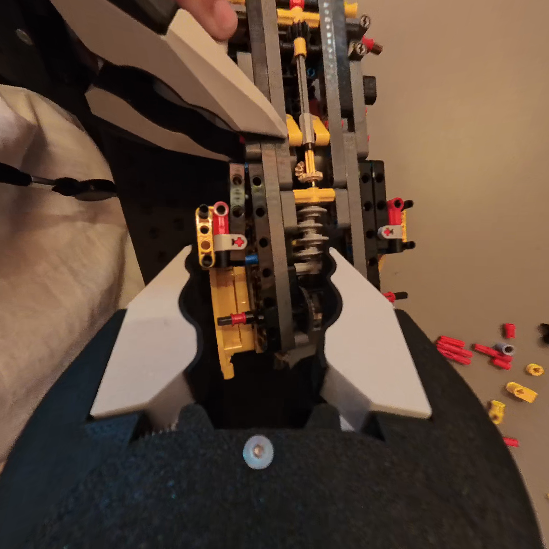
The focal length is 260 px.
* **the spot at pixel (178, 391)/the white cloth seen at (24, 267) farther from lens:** the white cloth seen at (24, 267)
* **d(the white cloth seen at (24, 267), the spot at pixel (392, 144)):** 296 mm
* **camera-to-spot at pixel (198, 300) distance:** 204 mm
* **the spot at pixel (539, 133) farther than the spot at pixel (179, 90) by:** 74 mm
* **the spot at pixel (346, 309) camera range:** 91 mm
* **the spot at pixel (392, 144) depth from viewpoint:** 199 mm
